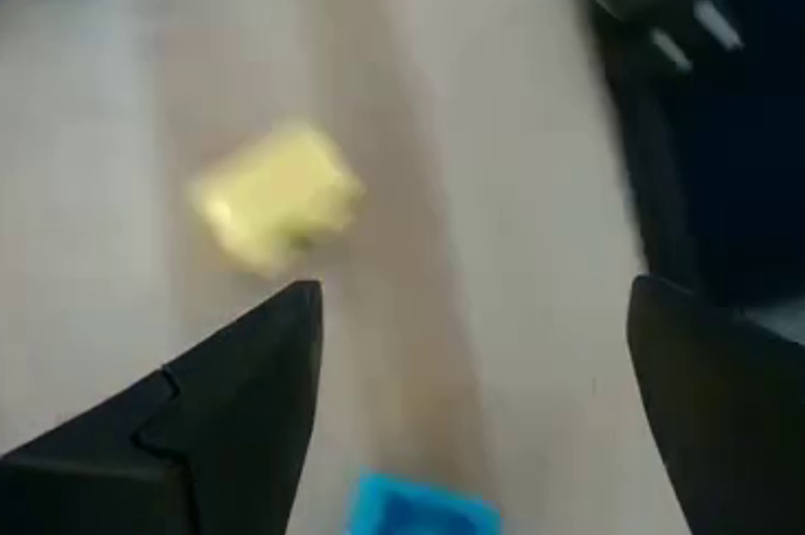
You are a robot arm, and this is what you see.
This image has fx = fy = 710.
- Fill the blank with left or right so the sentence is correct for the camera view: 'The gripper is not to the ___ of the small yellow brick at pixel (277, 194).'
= left
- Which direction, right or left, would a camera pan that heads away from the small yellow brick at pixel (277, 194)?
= right
